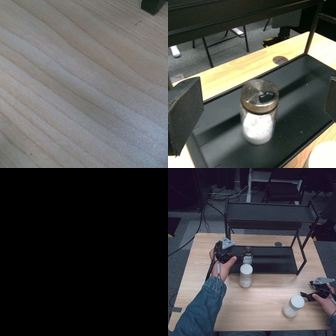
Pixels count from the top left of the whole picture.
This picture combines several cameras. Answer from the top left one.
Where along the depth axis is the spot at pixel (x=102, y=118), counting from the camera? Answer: 98 millimetres
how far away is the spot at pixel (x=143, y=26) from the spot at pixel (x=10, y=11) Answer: 75 millimetres
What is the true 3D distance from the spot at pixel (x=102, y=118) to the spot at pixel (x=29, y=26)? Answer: 65 millimetres
